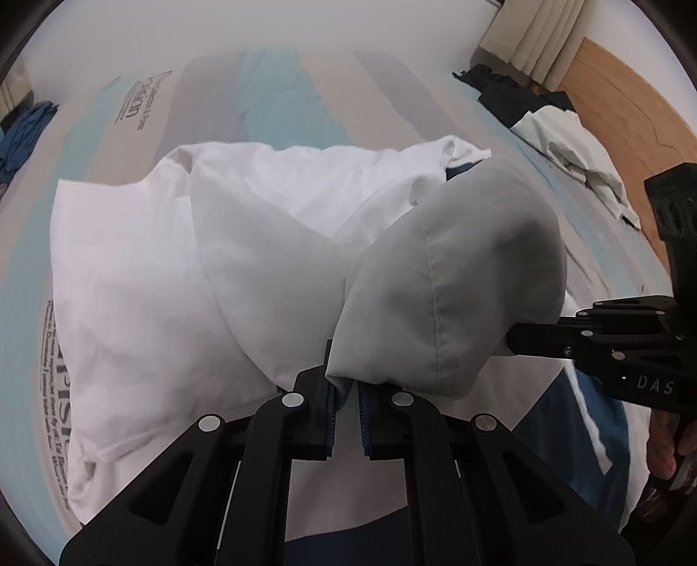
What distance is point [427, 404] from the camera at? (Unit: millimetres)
74 mm
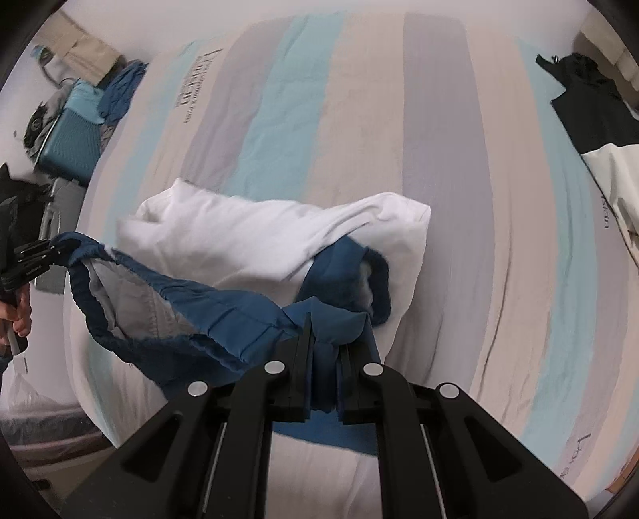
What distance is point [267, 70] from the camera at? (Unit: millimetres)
388 mm
